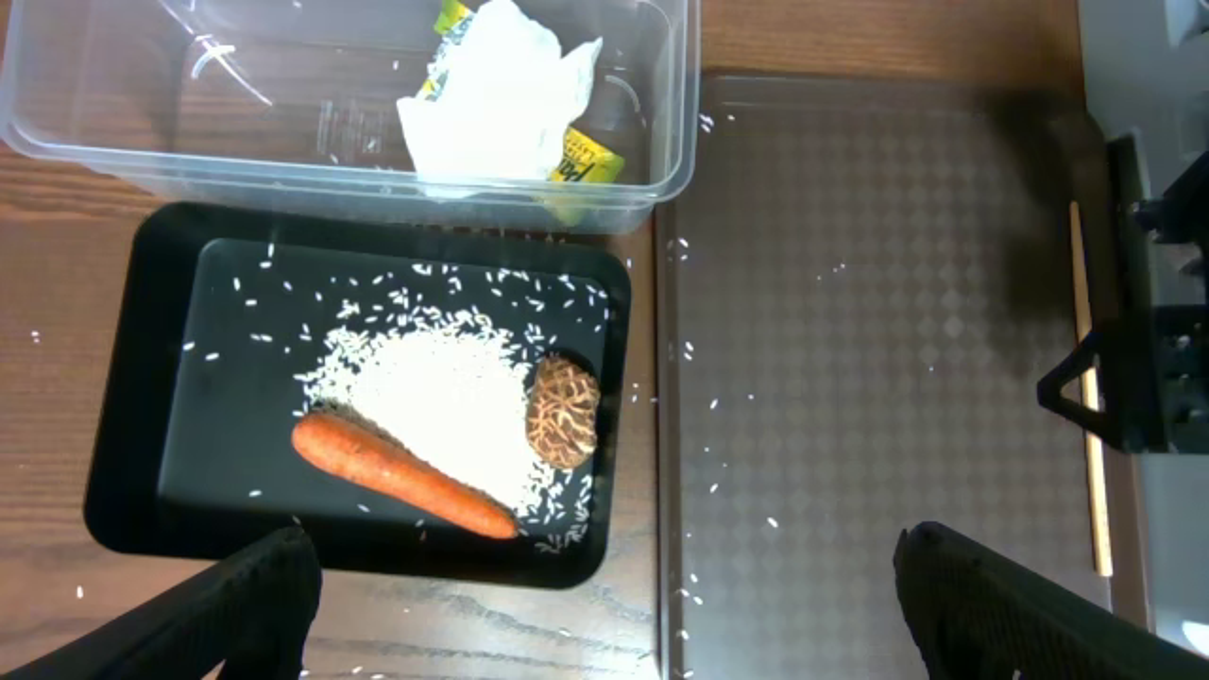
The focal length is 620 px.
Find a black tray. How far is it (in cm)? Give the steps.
Location: (199, 416)
Edges: (109, 373), (617, 424)
Size in the image = √((617 - 109)² + (424 - 373)²) = 511 px
Physical size ≈ 28.0 cm
Distance = focal length · physical size / size in the image = 620 · 28.0 / 511 = 34.0 cm
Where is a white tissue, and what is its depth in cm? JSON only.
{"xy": [484, 133], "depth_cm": 34.2}
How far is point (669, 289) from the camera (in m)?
0.382
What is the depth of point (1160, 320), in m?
0.266
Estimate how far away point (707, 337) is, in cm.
38.0
